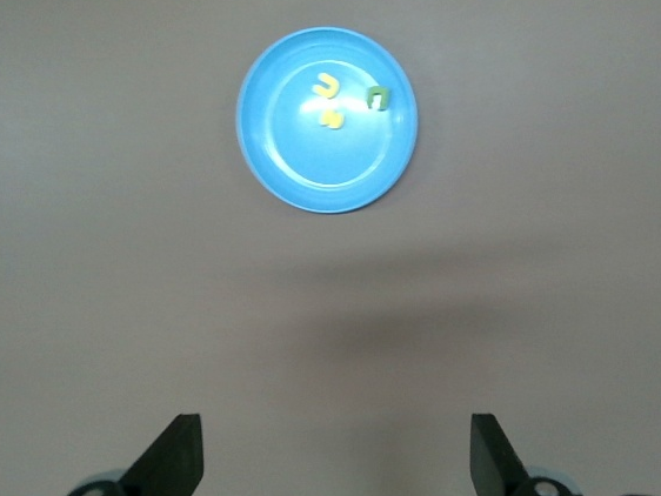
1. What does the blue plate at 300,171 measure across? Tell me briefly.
Approximately 7.8 in.
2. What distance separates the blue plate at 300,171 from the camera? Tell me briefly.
I'd estimate 20.8 in.
